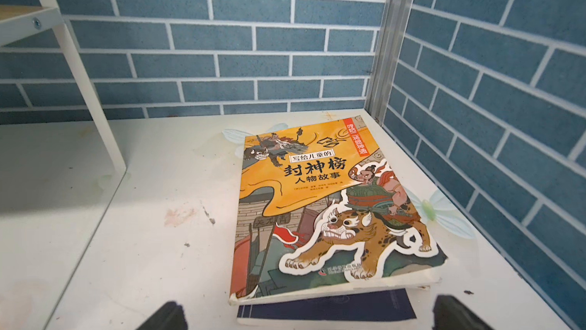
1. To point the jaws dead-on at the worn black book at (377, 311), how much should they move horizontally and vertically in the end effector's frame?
5.7 centimeters to the right, 10.2 centimeters down
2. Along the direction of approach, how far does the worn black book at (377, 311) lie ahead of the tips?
7.0 centimeters
